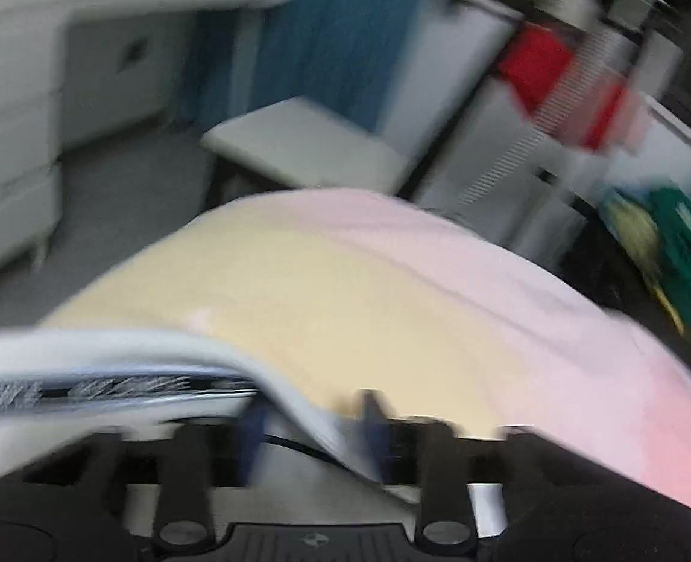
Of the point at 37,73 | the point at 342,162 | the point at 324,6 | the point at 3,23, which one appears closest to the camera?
the point at 3,23

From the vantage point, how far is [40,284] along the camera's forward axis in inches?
38.73

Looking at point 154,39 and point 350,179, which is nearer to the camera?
point 350,179

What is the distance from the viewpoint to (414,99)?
4.693 feet

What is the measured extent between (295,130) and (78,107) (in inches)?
32.75

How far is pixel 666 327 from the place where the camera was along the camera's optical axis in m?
0.84

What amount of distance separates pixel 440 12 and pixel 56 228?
4.500ft

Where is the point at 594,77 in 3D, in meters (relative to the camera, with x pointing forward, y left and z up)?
(0.810, -0.556, 0.449)

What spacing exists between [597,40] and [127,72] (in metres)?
1.44

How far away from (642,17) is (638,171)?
73.2 cm

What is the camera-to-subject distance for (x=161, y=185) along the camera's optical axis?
143.7 centimetres

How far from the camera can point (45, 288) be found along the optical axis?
0.98 m

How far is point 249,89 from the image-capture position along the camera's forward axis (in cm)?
149.6

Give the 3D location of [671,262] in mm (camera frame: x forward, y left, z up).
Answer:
(883, -794, 52)

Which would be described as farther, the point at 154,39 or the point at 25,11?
the point at 154,39

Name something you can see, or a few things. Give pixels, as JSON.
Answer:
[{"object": "black lettered band", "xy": [29, 396]}]

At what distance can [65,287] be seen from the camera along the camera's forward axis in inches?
39.73

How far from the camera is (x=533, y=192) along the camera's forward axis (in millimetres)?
980
